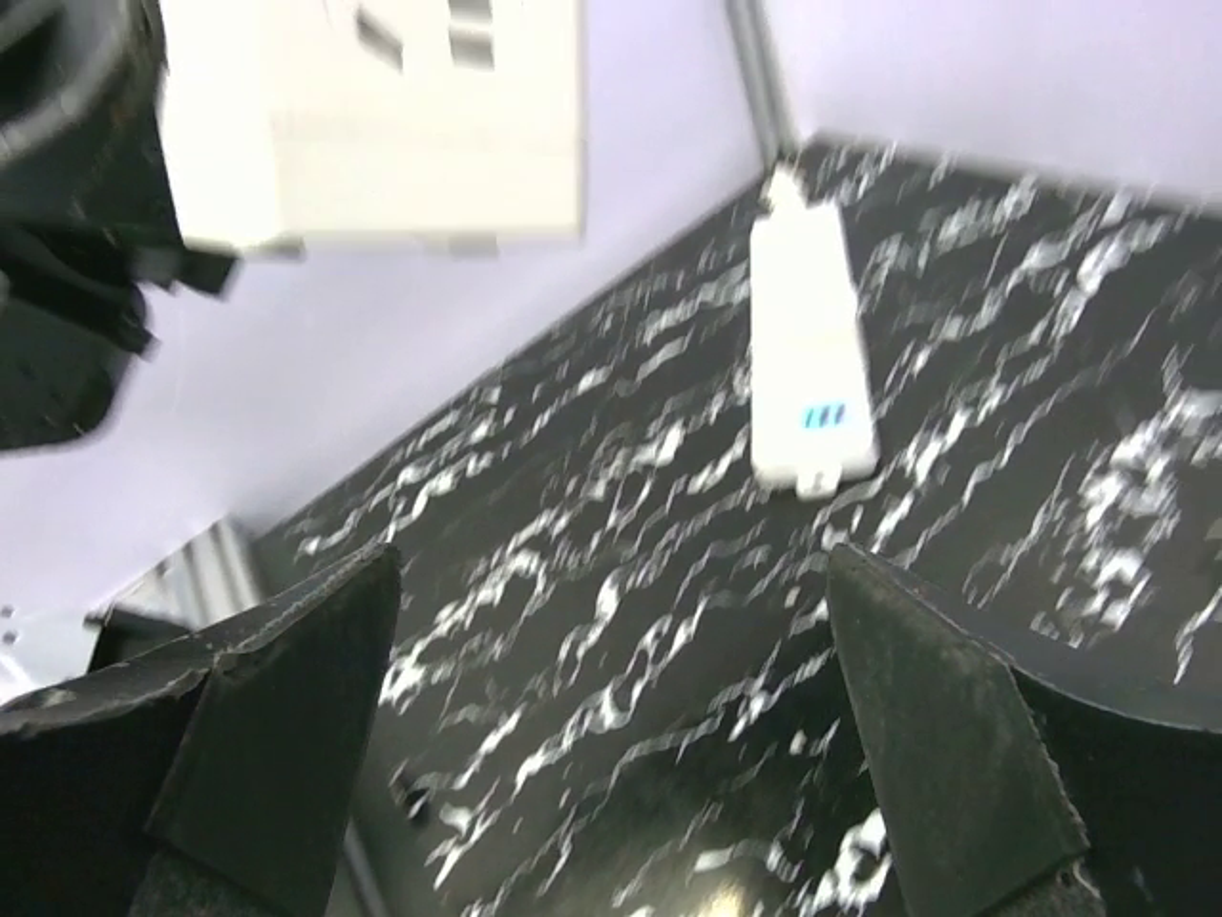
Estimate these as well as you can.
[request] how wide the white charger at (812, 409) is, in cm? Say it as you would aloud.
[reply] eight centimetres
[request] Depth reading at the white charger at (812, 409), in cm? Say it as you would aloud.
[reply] fifty-one centimetres
